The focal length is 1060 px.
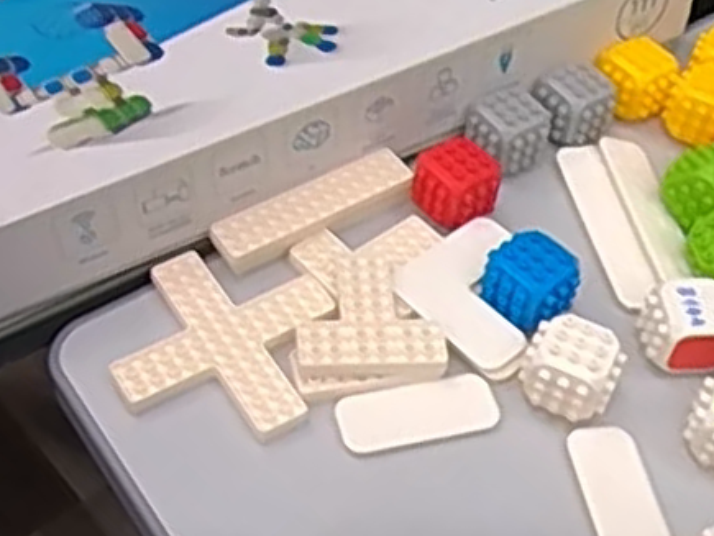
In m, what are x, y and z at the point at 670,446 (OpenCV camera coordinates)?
(0.128, 0.073, 0.448)

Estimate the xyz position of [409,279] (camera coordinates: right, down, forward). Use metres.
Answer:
(0.023, 0.005, 0.484)

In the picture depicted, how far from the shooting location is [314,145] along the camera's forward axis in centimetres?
50.1

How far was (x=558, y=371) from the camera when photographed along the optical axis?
437 mm

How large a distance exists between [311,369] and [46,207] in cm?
12.9

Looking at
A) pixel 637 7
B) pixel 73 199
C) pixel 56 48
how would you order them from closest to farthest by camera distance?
pixel 73 199 < pixel 56 48 < pixel 637 7

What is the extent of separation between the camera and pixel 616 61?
56.7 centimetres

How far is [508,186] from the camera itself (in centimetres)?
53.6

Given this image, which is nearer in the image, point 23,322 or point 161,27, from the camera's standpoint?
point 23,322

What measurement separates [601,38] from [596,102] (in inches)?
1.83

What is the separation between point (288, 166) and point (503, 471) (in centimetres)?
17.1

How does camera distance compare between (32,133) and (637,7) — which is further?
(637,7)

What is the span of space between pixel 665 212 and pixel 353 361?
185 mm

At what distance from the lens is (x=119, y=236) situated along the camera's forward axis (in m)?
0.464

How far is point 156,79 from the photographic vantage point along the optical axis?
1.613 feet

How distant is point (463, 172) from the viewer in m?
0.503

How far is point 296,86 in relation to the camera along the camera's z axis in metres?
0.495

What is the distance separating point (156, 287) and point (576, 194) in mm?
220

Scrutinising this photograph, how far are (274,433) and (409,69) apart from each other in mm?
186

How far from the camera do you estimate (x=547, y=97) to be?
56.6cm

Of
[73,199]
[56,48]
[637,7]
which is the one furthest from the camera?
[637,7]

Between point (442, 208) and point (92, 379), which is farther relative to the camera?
point (442, 208)

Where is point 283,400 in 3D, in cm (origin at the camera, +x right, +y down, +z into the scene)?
(-3.1, 5.6, 44.4)
